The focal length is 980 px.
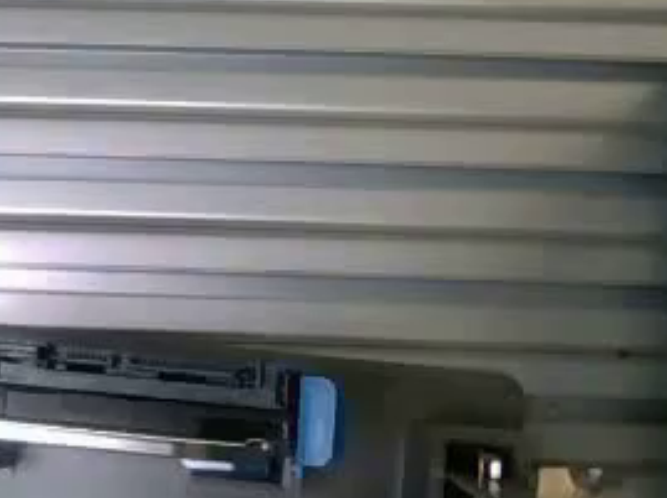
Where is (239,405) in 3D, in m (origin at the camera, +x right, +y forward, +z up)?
(-0.018, 0.181, -0.029)

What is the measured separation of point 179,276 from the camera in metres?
0.341

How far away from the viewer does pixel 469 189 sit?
0.358 meters

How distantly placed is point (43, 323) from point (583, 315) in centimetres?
18.9

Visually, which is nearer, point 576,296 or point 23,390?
point 23,390

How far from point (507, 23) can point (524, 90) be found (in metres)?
0.025

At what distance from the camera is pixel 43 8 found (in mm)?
350

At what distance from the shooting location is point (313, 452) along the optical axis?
0.557 feet

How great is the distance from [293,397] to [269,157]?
0.185 meters

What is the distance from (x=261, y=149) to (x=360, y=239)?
0.047 metres

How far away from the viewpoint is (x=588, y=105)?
14.47 inches

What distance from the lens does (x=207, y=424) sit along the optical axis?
0.179 m

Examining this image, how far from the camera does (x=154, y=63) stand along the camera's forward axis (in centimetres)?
35.3

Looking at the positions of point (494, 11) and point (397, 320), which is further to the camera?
point (494, 11)

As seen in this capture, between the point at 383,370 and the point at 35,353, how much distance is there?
7.00 inches

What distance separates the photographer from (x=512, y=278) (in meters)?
0.355

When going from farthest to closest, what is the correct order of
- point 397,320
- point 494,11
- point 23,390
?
1. point 494,11
2. point 397,320
3. point 23,390

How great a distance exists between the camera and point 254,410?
0.181 metres

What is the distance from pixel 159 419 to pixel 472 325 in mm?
190

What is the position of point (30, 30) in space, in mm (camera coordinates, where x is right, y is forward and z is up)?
(-108, 348, 78)

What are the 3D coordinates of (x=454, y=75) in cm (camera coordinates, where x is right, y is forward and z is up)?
(4.1, 36.4, 6.0)

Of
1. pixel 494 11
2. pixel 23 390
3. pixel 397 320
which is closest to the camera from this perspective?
pixel 23 390

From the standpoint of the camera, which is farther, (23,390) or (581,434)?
(581,434)
